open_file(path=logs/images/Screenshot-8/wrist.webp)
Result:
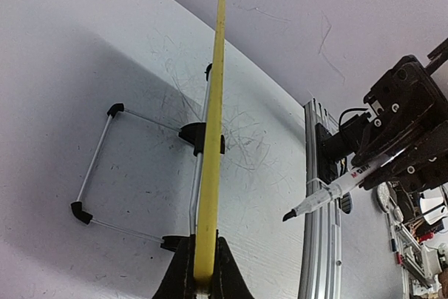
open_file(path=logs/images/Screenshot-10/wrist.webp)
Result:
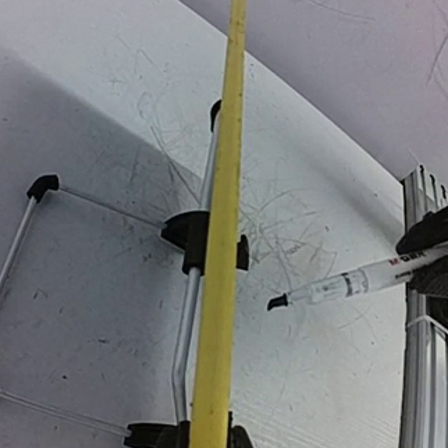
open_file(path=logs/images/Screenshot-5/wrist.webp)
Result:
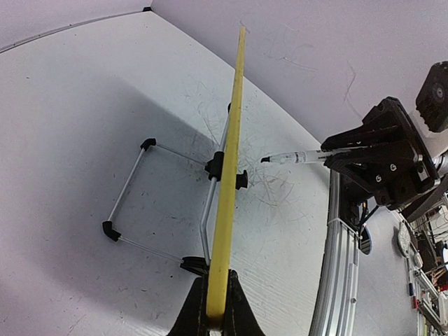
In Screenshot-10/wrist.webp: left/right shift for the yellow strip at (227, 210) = Right by 0.4 centimetres.
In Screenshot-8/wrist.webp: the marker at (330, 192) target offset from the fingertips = Right by 6.4 centimetres; up by 0.3 centimetres; forward by 2.5 centimetres.
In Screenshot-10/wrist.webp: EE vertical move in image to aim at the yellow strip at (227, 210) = Up.
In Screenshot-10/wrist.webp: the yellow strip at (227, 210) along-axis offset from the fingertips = 2.6 centimetres.
